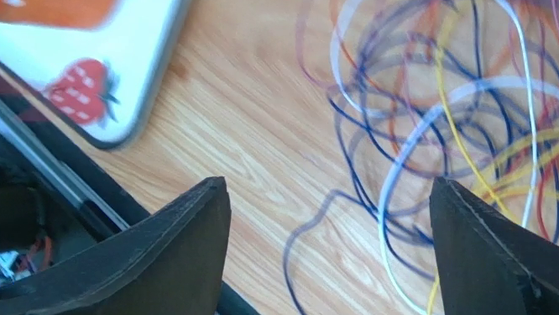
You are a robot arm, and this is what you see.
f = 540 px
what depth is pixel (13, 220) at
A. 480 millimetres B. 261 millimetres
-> A.
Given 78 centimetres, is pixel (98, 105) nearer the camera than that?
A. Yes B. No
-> A.
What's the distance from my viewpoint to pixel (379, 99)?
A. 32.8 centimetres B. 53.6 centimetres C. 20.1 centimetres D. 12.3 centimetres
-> A.
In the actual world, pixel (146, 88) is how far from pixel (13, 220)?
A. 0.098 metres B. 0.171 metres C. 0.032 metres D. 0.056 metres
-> B.
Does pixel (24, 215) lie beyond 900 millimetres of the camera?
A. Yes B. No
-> B.
